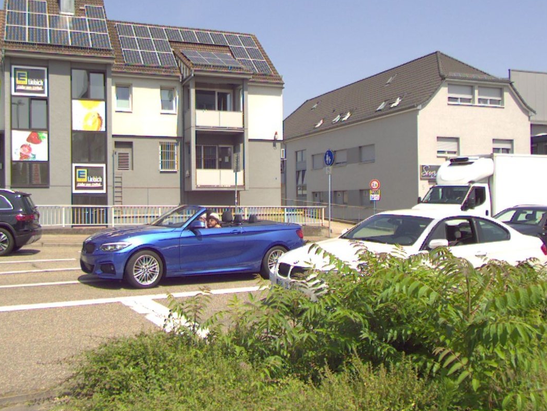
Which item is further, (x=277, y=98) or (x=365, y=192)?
(x=365, y=192)

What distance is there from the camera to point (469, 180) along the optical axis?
19650mm

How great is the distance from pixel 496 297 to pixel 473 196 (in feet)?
45.4

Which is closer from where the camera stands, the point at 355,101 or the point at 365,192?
the point at 365,192

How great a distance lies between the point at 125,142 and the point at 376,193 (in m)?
19.7

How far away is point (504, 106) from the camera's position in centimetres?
3910

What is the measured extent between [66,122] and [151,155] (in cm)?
549

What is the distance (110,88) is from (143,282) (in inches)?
809

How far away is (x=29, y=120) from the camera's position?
2445 centimetres

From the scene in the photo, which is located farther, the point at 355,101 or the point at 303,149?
the point at 303,149

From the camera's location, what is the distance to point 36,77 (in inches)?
891

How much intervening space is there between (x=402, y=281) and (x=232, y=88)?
88.8ft

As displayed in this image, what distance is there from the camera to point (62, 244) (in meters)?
14.5

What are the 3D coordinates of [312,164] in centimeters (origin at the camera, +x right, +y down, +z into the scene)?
(326, -356, 4679)

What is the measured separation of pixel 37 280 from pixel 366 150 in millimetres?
34434

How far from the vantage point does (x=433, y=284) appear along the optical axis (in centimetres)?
406

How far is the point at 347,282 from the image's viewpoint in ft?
14.9

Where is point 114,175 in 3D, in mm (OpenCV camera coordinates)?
(-8569, -1547, 26547)

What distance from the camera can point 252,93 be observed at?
30206mm

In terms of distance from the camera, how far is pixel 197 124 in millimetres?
27248

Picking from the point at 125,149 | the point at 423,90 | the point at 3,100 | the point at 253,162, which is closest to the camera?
the point at 3,100

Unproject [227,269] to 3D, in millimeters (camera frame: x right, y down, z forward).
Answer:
(-926, 1191, 10002)

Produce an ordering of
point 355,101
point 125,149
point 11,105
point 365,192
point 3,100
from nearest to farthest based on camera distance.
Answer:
point 3,100
point 11,105
point 125,149
point 365,192
point 355,101
